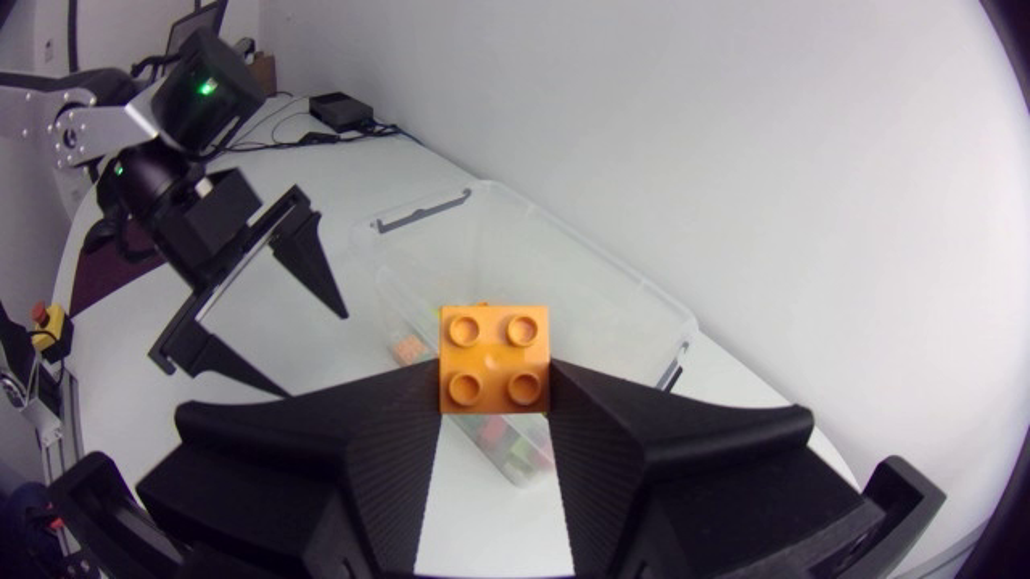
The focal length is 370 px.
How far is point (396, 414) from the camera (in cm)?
6.2
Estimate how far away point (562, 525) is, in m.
0.297
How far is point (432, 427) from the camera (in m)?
0.087
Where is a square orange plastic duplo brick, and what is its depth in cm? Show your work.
Location: (494, 343)
Opposite edges: (440, 359), (549, 359)
Span in the image = 549 - 440 = 109 px
Real span ≈ 3.0 cm
Depth = focal length * real span / span in the image = 370 * 3.0 / 109 = 10.2 cm
